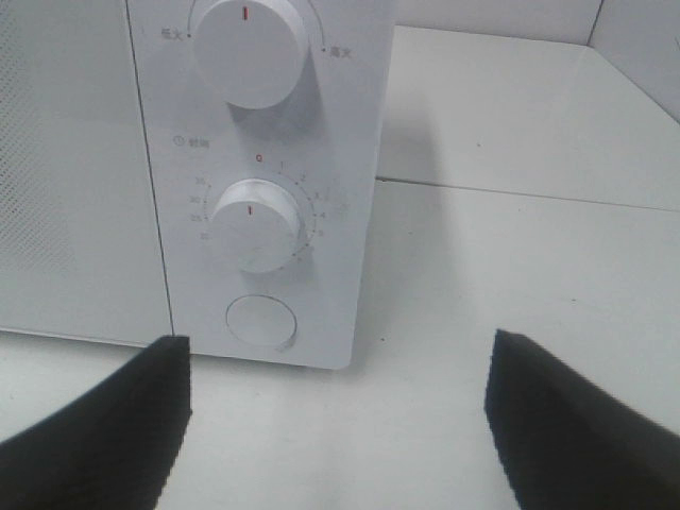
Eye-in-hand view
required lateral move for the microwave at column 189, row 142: left
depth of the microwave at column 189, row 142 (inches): 8.6
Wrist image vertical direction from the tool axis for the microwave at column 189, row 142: up
